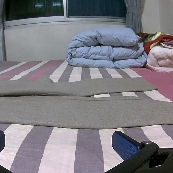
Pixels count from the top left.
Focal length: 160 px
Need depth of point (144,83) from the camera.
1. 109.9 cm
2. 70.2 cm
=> 2. 70.2 cm
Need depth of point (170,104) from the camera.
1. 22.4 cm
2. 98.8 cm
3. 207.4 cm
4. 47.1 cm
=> 4. 47.1 cm
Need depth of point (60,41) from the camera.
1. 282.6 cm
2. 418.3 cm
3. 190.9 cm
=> 3. 190.9 cm
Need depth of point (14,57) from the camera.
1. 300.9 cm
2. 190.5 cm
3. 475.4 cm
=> 2. 190.5 cm
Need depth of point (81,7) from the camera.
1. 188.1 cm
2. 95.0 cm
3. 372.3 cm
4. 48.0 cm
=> 1. 188.1 cm
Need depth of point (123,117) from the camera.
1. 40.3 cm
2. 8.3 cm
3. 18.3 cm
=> 1. 40.3 cm
